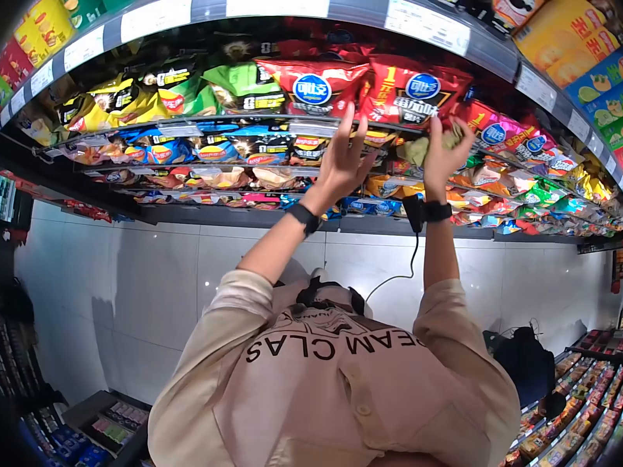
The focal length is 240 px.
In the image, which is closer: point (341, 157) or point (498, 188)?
point (341, 157)

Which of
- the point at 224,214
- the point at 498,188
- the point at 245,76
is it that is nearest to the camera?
the point at 245,76

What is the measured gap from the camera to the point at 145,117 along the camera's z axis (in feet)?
1.21

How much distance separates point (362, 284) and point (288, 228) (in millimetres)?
1288

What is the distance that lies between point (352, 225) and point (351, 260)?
0.27 meters

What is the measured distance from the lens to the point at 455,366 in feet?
0.69

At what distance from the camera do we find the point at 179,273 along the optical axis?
1.46 metres

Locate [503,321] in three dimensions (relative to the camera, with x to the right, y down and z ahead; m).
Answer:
(1.682, 0.799, 1.498)

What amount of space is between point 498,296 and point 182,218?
2.49 m

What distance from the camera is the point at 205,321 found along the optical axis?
25.8 centimetres

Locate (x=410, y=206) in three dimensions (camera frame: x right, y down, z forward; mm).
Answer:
(184, -50, 418)

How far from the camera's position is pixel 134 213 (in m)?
1.16

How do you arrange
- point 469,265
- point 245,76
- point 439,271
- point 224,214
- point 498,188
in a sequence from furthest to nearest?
point 469,265
point 224,214
point 498,188
point 439,271
point 245,76

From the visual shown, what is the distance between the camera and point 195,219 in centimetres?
128.0

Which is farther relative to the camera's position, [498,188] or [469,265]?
[469,265]

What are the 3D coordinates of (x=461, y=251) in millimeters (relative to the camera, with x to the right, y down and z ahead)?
(1111, 139, 1528)

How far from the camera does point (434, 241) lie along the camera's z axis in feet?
1.26

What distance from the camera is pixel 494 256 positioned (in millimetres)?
1583

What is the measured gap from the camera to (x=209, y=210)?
123.9 cm

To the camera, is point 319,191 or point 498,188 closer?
point 319,191

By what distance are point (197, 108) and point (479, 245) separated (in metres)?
1.91

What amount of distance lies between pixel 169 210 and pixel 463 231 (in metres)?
1.84

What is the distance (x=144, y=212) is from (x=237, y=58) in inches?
48.96
